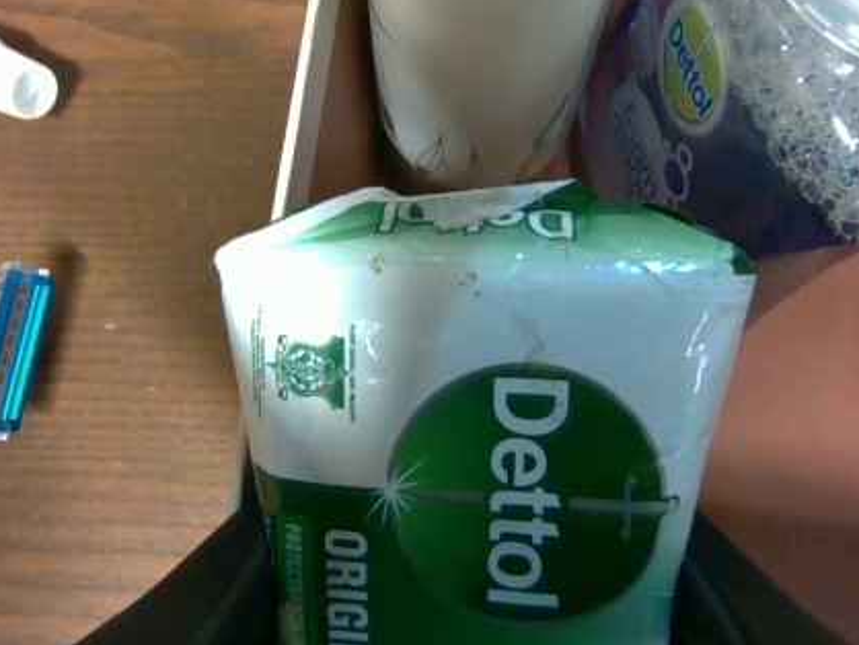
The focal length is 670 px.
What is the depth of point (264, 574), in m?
0.068
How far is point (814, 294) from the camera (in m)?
0.193
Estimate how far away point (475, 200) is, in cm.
7.6
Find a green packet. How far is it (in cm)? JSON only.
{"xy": [486, 333], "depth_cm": 6.4}
